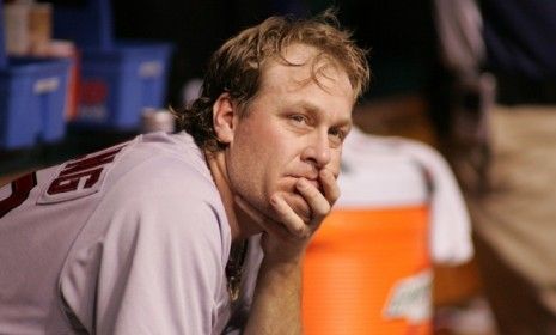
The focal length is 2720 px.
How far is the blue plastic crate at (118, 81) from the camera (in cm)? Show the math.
Edge pixels: (79, 86), (166, 86)
Physical span: about 24.6 cm
Apparent span = 166 - 79 = 87 px
Distance = focal length * physical span / apparent span = 2720 * 24.6 / 87 = 769.1 cm
